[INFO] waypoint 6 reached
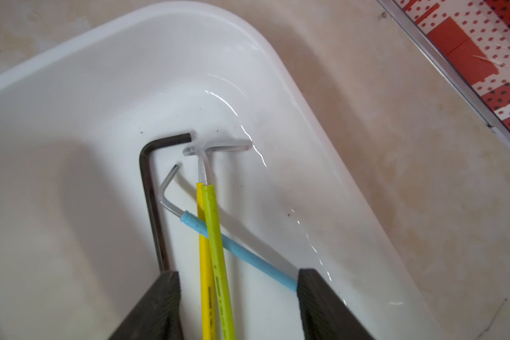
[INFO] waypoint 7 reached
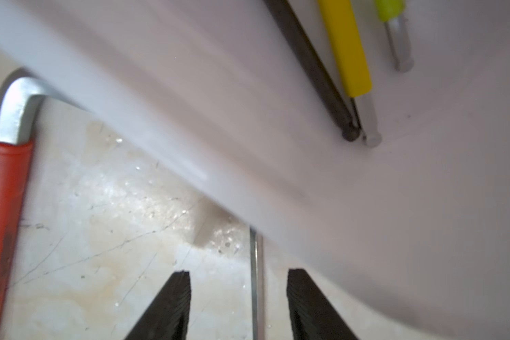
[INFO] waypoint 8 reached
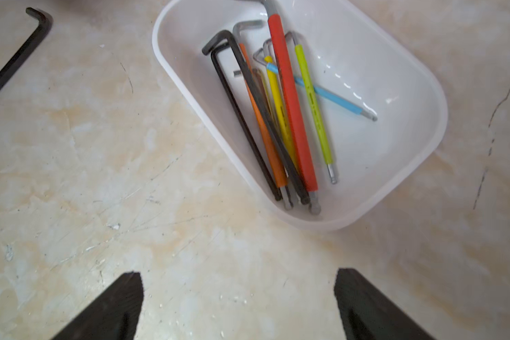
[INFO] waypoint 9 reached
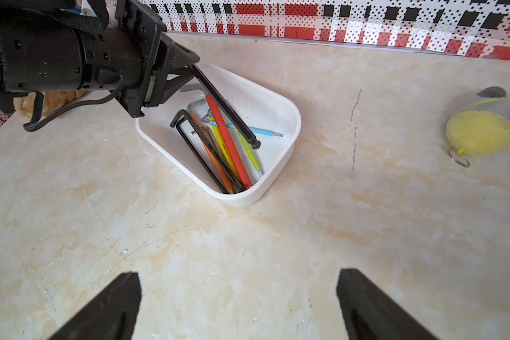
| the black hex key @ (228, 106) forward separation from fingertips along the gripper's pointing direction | 24.7 cm |
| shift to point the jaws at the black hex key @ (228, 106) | left by 1.1 cm, up by 0.8 cm |
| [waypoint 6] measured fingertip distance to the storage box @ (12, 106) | 12.6 cm |
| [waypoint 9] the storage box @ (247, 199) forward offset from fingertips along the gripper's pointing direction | 19.1 cm |
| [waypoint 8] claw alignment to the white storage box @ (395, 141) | right by 15.5 cm, up by 0.3 cm |
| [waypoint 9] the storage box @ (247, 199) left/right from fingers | right by 1.5 cm |
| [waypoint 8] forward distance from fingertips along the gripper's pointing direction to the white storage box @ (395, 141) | 14.5 cm |
